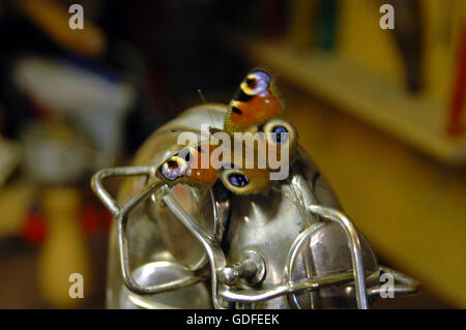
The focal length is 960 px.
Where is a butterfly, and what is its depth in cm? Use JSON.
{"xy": [251, 143], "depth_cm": 32.1}
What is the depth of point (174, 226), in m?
0.348
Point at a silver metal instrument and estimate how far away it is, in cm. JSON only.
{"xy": [232, 237], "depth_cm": 33.3}
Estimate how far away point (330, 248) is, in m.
0.313
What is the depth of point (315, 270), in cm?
31.3
